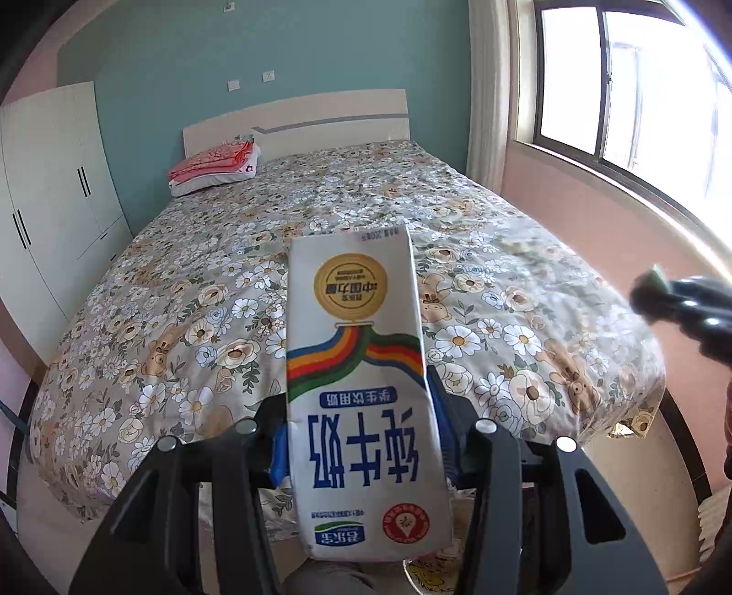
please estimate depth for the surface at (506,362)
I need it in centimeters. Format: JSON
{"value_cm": 42.5}
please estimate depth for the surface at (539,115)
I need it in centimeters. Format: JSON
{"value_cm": 139.3}
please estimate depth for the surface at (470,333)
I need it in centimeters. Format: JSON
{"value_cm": 48.8}
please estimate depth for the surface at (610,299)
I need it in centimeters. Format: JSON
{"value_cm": 52.8}
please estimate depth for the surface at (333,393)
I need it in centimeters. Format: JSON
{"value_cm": 8.5}
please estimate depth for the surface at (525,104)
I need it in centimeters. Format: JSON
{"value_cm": 137.2}
